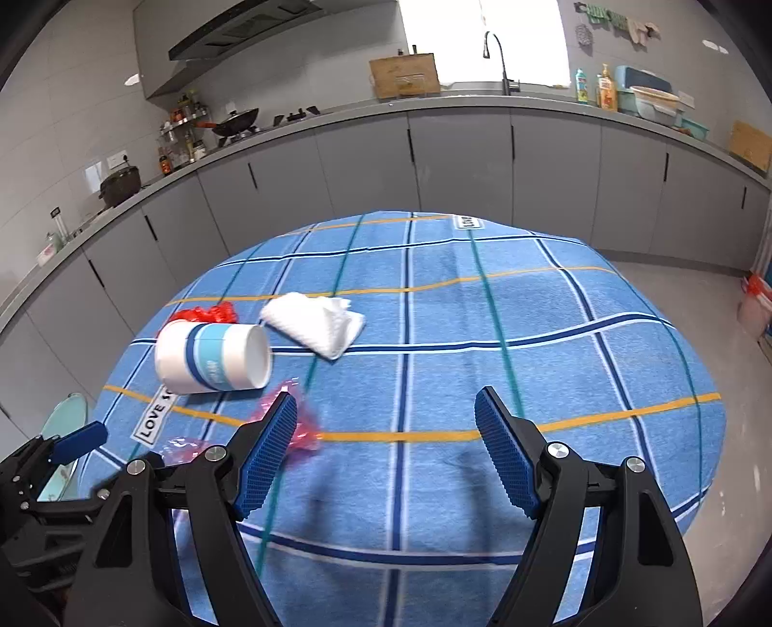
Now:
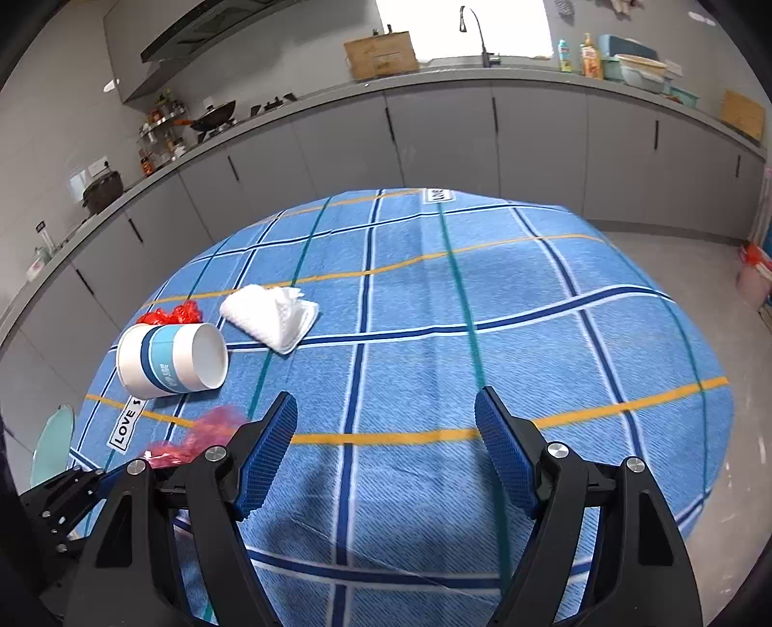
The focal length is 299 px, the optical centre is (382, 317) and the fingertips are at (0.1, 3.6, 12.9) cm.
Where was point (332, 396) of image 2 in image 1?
[381, 399]
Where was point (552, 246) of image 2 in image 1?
[573, 276]
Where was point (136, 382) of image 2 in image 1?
[176, 377]
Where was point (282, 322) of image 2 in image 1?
[333, 330]
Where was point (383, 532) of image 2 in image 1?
[435, 518]
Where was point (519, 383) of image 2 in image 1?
[547, 391]
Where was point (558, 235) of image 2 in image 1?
[578, 266]
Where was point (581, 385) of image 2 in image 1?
[597, 394]
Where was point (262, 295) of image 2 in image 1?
[309, 303]
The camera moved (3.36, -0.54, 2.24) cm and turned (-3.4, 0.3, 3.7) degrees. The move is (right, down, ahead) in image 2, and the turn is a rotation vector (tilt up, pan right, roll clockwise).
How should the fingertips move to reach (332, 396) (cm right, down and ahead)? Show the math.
Same point in image 1: (381, 399)
Lens distortion: small
Corrected for the turn = (381, 399) rotated by (3.4, -0.3, -3.7) degrees = (384, 380)
Disparity in x = 384 - 332 = 52 px
Pixels from centre = 384 - 382 = 2 px
Depth = (focal length * move right - pixels from centre * move ahead) / disparity = (299 * 3.36 - 2 * 2.24) / 52 = (1004.64 - 4.48) / 52 = 1000.16 / 52 = 19.2 cm
Right of the camera ≈ -3.3 cm
Down from the camera ≈ 5.3 cm
From the fingertips = (right, down, depth) - fingertips = (-3.3, 5.3, 19.2) - (0.1, 3.6, 12.9) = (-3.4, 1.7, 6.3) cm
Would the fingertips close on that exact spot? no
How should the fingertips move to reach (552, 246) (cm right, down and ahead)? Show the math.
Same point in image 1: (573, 276)
Lens distortion: too large to triangulate
Estimated depth ≈ 21.0 cm
Right of the camera ≈ 13.9 cm
Down from the camera ≈ -5.7 cm
From the fingertips = (right, down, depth) - fingertips = (13.9, -5.7, 21.0) - (0.1, 3.6, 12.9) = (13.8, -9.3, 8.1) cm
Would the fingertips close on that exact spot? no
